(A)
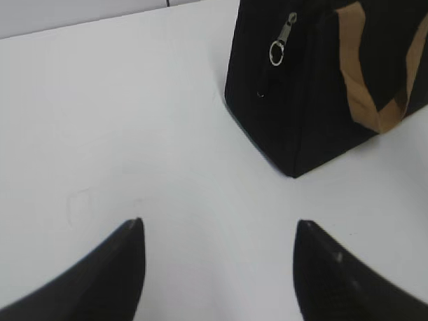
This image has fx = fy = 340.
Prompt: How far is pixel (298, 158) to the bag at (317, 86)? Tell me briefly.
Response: Close to 9.2 centimetres.

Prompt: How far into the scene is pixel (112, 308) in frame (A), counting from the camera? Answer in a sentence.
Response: Its depth is about 9.0 centimetres.

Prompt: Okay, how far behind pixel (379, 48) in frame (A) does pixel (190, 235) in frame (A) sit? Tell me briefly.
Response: Looks like 8.9 centimetres.

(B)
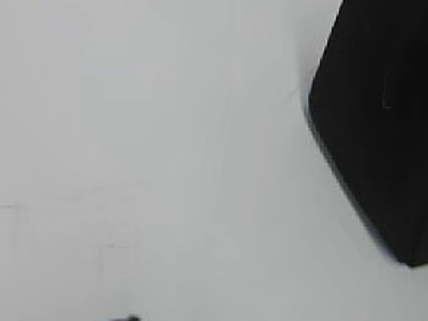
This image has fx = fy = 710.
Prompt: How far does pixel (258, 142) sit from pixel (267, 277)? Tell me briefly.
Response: Estimated: 11.6 centimetres.

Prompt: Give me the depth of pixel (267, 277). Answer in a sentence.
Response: That's 42.2 centimetres.

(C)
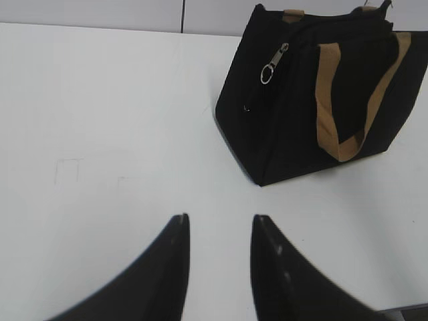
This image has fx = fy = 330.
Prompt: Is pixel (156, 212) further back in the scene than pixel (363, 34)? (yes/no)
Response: Yes

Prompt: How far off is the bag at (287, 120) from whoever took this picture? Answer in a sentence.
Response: The bag at (287, 120) sits about 36.3 centimetres away.

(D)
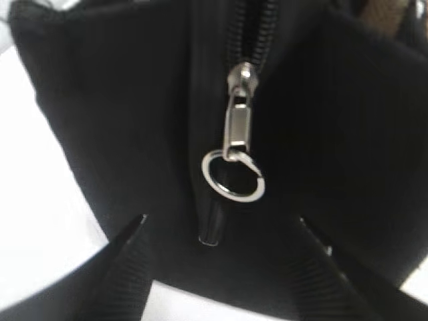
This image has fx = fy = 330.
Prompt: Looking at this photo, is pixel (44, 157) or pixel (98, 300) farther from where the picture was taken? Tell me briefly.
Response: pixel (44, 157)

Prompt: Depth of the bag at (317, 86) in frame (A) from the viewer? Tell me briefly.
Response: Somewhere near 28.5 centimetres.

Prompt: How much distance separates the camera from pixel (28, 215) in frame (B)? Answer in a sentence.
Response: The camera is 45.6 centimetres from pixel (28, 215) in frame (B).

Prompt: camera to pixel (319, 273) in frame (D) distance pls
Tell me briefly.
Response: 8.6 centimetres.

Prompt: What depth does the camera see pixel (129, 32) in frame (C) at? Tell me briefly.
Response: Estimated at 66.8 centimetres.

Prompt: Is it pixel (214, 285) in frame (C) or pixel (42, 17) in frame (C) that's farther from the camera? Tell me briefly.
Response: Probably pixel (42, 17) in frame (C).

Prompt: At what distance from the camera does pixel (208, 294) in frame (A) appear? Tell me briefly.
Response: 34.1 centimetres.

